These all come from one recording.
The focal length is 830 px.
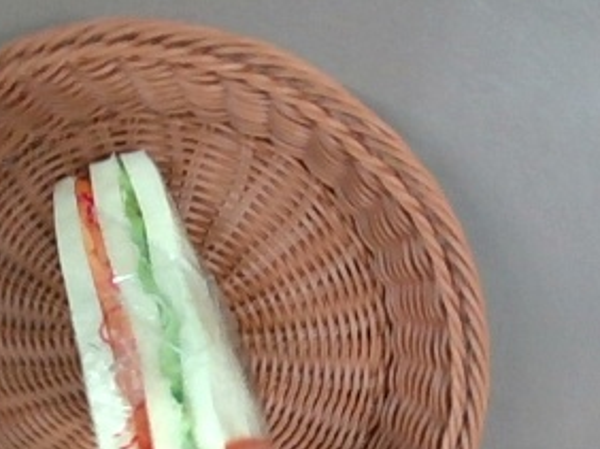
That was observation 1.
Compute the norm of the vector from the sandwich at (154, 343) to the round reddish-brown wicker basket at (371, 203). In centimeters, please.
Going straight from the sandwich at (154, 343) to the round reddish-brown wicker basket at (371, 203) covers 11.2 centimetres.
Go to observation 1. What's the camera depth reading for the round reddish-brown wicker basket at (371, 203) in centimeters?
In camera coordinates, the round reddish-brown wicker basket at (371, 203) has a depth of 35.4 centimetres.
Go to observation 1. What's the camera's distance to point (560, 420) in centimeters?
The distance from the camera to point (560, 420) comes out to 40.3 centimetres.
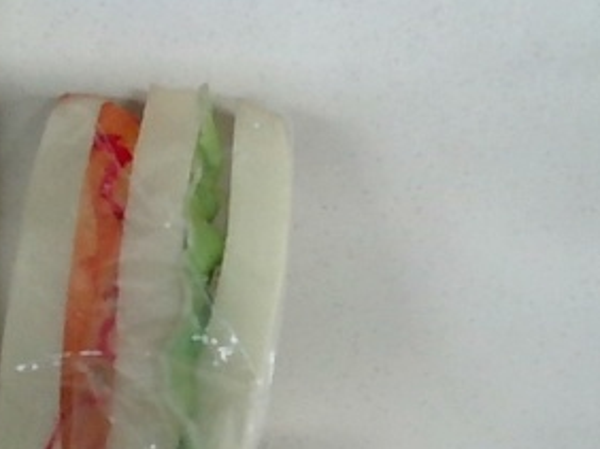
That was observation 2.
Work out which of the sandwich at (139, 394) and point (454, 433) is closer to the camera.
Between the sandwich at (139, 394) and point (454, 433), the one that comes first in depth is the sandwich at (139, 394).
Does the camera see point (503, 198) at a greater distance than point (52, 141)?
Yes.
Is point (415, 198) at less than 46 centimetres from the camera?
Yes.
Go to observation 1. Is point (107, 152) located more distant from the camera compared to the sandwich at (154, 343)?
Yes.
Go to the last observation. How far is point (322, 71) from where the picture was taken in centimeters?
Looking through the camera, point (322, 71) is about 19.3 centimetres away.
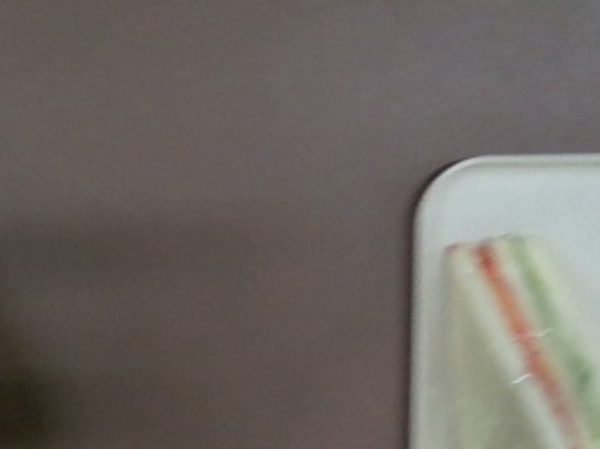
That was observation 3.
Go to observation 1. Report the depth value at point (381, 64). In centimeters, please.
As far as I can tell, point (381, 64) is 37.7 centimetres from the camera.
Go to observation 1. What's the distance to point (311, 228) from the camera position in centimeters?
Seen from the camera, point (311, 228) lies at a depth of 37.6 centimetres.
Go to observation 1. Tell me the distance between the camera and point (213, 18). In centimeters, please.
The scene depth at point (213, 18) is 37.5 centimetres.
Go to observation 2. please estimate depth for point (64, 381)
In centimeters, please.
From where the picture was taken, point (64, 381) is about 12.4 centimetres away.
